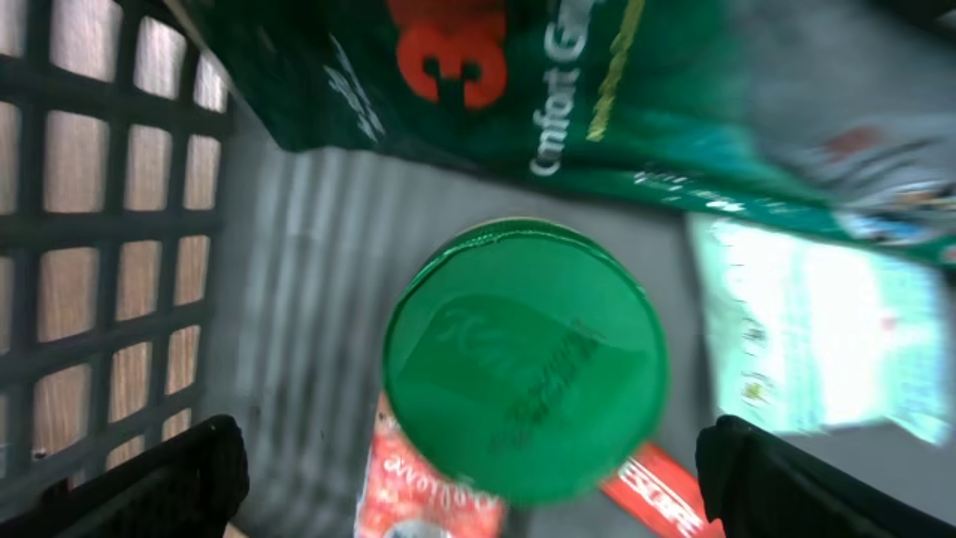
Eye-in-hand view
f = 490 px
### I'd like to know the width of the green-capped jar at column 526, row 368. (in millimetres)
64 millimetres

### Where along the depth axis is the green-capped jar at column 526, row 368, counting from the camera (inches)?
4.3 inches

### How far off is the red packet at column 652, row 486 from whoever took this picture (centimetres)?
19.0 centimetres

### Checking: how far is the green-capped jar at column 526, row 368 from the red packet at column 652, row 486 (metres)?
0.117 metres

